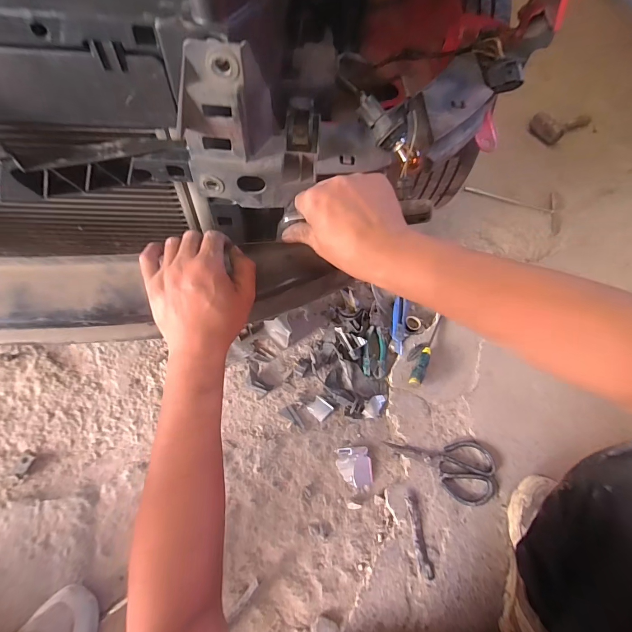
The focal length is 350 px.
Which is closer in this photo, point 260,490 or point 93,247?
point 93,247

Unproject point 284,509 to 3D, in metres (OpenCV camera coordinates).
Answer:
(-0.061, 0.380, 0.691)

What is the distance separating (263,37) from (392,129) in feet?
0.465

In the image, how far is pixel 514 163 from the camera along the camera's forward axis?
1274mm

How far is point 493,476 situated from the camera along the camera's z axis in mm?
705

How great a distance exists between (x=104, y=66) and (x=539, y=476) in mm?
878

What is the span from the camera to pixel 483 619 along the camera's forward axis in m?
0.598

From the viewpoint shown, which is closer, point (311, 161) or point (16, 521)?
point (311, 161)

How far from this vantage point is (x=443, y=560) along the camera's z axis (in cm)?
64.1

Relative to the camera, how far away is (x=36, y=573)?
621 mm

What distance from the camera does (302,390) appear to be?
79.9 centimetres

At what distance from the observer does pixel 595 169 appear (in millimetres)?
1206

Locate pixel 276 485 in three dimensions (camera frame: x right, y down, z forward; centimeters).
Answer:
(-7.8, 34.1, 70.8)

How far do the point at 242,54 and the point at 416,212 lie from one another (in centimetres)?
19.3

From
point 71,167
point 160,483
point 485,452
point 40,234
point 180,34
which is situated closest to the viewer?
point 180,34

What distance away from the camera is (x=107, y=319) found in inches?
14.10

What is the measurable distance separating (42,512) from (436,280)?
0.811m

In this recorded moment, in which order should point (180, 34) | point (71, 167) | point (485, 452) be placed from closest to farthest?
point (180, 34) < point (71, 167) < point (485, 452)

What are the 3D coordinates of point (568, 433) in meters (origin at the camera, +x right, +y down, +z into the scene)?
(0.520, 0.241, 0.726)

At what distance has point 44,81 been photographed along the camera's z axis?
1.007 ft

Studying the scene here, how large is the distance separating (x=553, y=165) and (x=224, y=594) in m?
1.553

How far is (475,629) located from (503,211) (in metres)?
1.080

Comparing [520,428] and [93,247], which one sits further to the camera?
[520,428]
